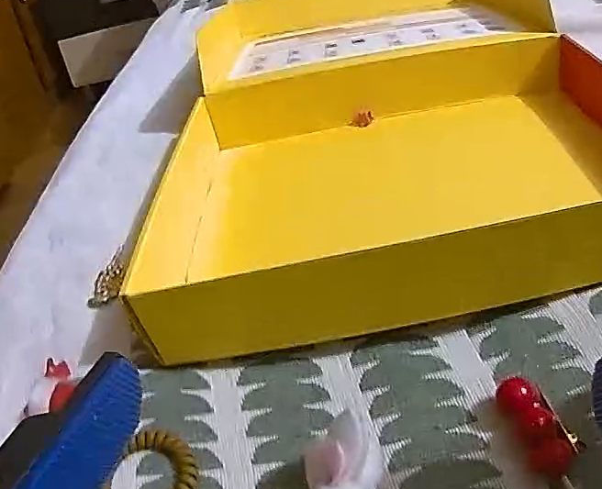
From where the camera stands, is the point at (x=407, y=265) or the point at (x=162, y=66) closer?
The point at (x=407, y=265)

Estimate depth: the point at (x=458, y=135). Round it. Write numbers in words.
Forty-two centimetres

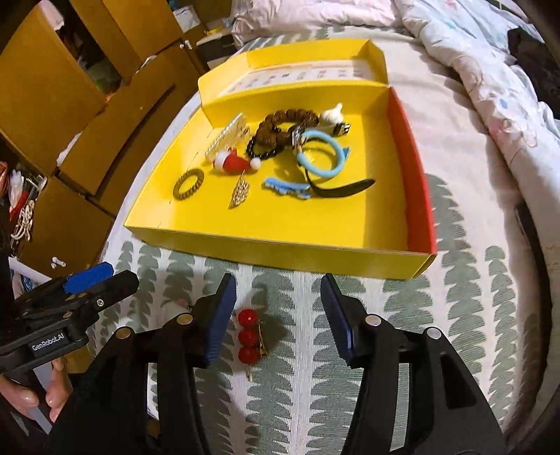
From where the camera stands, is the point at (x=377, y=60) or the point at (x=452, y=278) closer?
The point at (x=452, y=278)

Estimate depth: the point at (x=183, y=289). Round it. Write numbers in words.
Twenty-four centimetres

